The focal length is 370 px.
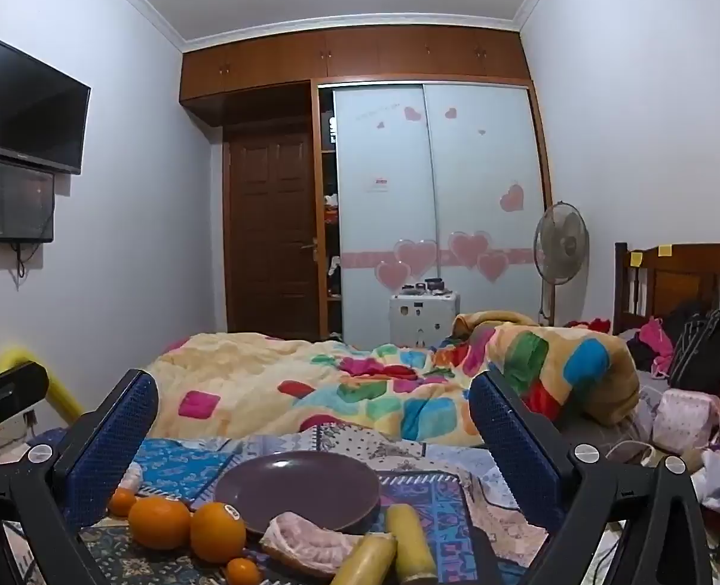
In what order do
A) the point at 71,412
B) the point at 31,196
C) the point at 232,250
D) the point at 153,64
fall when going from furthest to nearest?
the point at 232,250 > the point at 153,64 > the point at 71,412 > the point at 31,196

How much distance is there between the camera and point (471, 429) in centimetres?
66.9

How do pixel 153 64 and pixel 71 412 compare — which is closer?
pixel 71 412

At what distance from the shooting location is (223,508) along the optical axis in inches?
11.03

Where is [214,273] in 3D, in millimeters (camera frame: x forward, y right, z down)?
(2939, -1220, -155)

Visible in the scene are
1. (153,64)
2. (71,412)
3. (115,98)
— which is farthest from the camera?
(153,64)

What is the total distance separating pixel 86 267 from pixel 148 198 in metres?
0.71

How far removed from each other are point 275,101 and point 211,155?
817 mm

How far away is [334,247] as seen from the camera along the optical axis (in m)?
2.38

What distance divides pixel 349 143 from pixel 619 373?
6.817ft

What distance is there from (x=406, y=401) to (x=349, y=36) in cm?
241.8

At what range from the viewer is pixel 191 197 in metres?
2.54

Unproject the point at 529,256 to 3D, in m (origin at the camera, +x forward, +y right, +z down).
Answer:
(2.222, 1.110, -0.217)

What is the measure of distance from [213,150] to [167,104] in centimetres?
80.7

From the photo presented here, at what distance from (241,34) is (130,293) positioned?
197.7cm

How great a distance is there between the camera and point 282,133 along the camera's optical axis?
111.25 inches

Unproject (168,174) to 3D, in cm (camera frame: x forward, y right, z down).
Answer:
(217.3, -128.2, -80.1)

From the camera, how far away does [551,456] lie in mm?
72

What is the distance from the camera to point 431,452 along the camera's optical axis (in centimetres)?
63.3

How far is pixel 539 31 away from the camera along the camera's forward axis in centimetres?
177.1

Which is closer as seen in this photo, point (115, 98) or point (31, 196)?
point (31, 196)

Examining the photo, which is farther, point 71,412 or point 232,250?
point 232,250

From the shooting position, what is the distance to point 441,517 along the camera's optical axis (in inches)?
13.65
